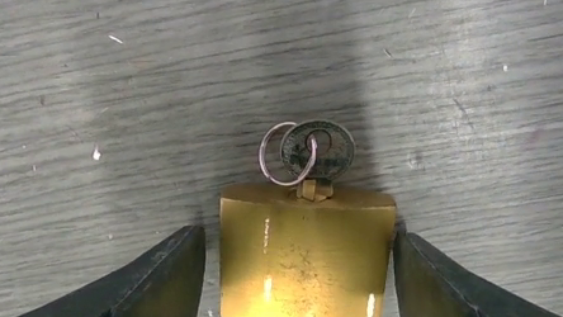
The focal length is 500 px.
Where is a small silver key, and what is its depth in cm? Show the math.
Position in the image: (336, 145)
Endpoints: (280, 144), (354, 154)
Size in the image = sqrt((354 - 280)^2 + (154 - 144)^2) = 75 px
True size: about 2.1 cm
Depth = focal length * true size / size in the image = 500 * 2.1 / 75 = 14.0 cm
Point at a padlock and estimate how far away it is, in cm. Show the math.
Position in the image: (306, 244)
Endpoints: (220, 224), (394, 228)
Size in the image = sqrt((394 - 220)^2 + (228 - 224)^2) = 174 px
True size: about 4.8 cm
Depth = focal length * true size / size in the image = 500 * 4.8 / 174 = 13.8 cm
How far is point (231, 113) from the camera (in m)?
0.138
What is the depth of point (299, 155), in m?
0.141
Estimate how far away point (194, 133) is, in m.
0.140
